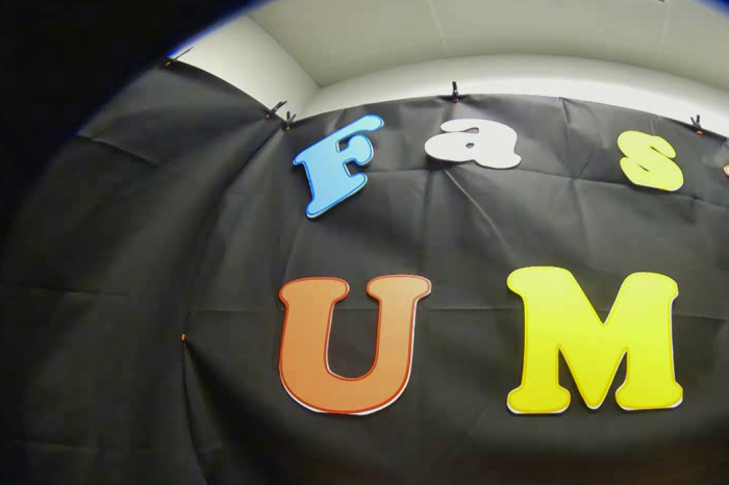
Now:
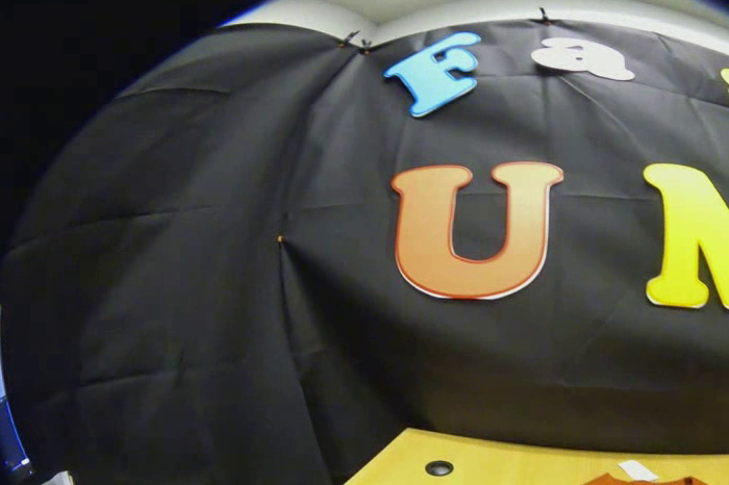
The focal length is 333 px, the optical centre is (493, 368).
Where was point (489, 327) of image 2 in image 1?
[363, 439]
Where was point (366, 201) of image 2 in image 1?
[257, 309]
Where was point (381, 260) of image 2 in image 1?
[268, 371]
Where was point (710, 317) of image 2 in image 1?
[574, 419]
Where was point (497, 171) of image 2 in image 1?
[371, 284]
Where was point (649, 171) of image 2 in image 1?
[513, 277]
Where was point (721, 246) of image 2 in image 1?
[583, 348]
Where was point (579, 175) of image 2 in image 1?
[447, 285]
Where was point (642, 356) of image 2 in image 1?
[506, 461]
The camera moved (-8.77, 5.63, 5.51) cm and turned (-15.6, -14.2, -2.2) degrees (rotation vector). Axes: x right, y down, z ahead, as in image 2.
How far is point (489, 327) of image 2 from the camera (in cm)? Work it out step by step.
Same point in image 1: (363, 439)
Lens distortion: too large to triangulate
Depth ~ 57.1 cm
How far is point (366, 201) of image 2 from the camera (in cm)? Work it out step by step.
Same point in image 1: (257, 309)
Lens distortion: too large to triangulate
Depth ~ 55.6 cm
